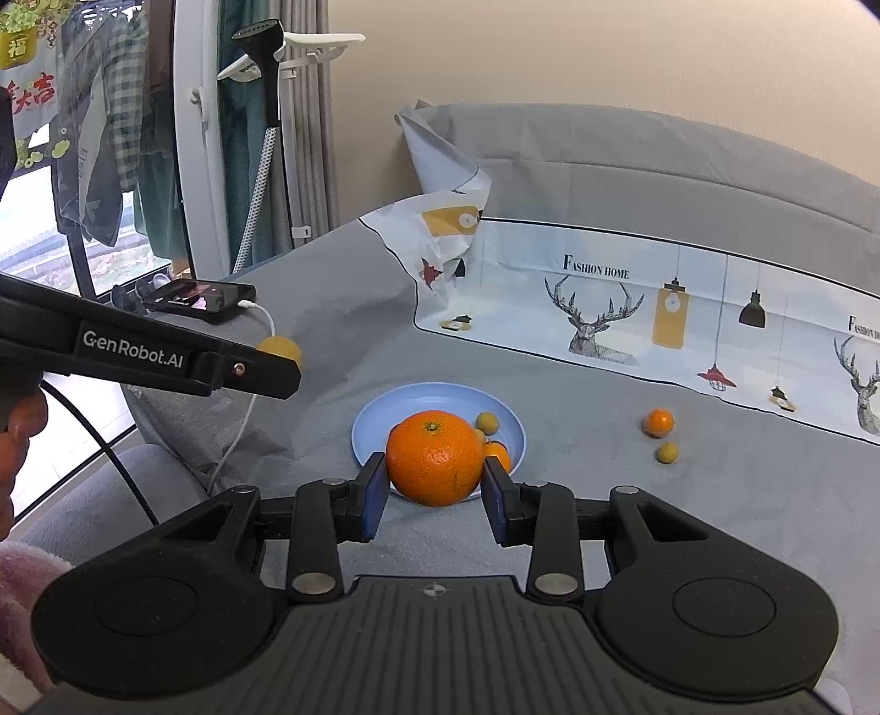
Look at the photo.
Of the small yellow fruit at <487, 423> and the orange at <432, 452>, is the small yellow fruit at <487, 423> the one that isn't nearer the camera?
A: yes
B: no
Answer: A
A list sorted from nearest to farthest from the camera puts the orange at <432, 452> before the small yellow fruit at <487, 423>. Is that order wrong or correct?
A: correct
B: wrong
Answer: A
